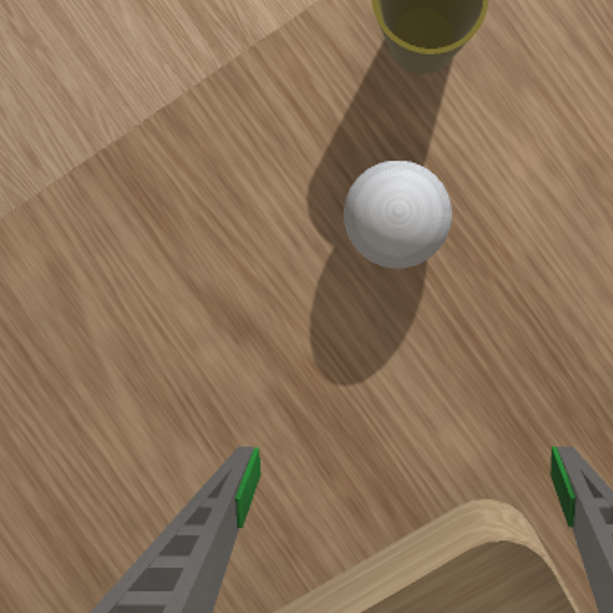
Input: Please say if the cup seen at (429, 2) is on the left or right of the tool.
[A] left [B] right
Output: B
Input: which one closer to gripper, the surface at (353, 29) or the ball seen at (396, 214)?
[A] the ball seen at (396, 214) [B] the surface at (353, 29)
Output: A
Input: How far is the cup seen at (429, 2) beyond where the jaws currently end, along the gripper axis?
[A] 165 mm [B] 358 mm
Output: B
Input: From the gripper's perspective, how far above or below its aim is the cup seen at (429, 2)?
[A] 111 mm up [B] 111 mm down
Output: A
